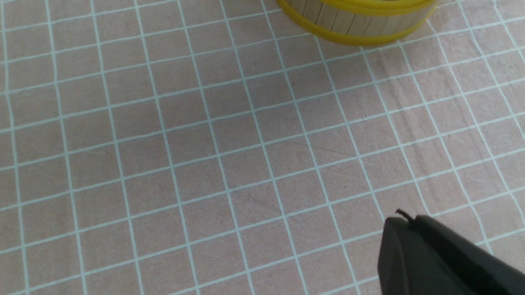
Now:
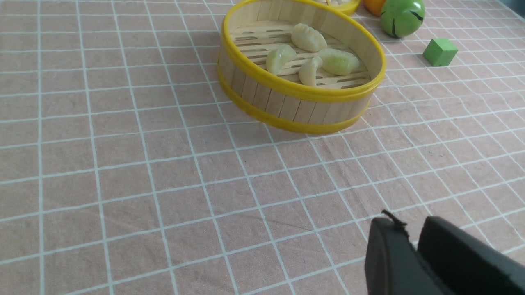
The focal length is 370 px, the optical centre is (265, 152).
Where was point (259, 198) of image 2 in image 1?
[306, 124]
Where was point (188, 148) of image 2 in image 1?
[237, 70]
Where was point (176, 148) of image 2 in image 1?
[226, 71]
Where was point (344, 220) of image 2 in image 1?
[388, 145]
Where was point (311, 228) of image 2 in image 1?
[355, 154]
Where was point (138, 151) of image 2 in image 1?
[191, 77]
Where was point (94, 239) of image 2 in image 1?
[163, 165]
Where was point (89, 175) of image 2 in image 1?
[151, 104]
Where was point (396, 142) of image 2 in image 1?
[462, 51]
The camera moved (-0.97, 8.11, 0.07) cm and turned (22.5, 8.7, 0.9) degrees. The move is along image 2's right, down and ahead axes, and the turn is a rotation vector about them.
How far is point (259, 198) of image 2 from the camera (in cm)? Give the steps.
Match in image 1: (306, 124)
Lens distortion: small
Corrected for the turn = (306, 124) rotated by (-22.5, -8.7, -0.9) degrees = (250, 273)
Disparity in y = 273 - 198 = 75 px
Pixels from centre = 273 - 152 = 121 px
Depth = (focal length × move down - pixels from centre × move ahead) / disparity = (370 × 8.11 - 121 × 0.07) / 75 = (3000.7 - 8.47) / 75 = 2992.23 / 75 = 39.9 cm
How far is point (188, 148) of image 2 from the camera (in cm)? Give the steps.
Match in image 1: (237, 70)
Lens distortion: small
Corrected for the turn = (237, 70) rotated by (-22.5, -8.7, -0.9) degrees = (179, 218)
Disparity in y = 218 - 148 = 70 px
Pixels from centre = 218 - 152 = 66 px
Depth = (focal length × move down - pixels from centre × move ahead) / disparity = (370 × 8.11 - 66 × 0.07) / 70 = (3000.7 - 4.62) / 70 = 2996.08 / 70 = 42.8 cm
